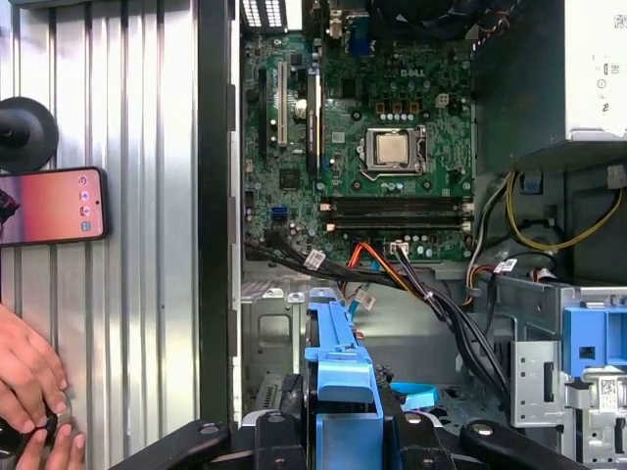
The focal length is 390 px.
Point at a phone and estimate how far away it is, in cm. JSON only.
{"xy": [57, 206], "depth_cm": 41.3}
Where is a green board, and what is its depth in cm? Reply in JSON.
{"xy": [397, 83], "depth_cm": 41.6}
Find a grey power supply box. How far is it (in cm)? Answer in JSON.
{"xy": [552, 77], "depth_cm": 29.0}
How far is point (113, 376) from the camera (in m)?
0.426
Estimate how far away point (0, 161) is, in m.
0.417
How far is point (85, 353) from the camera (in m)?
0.426
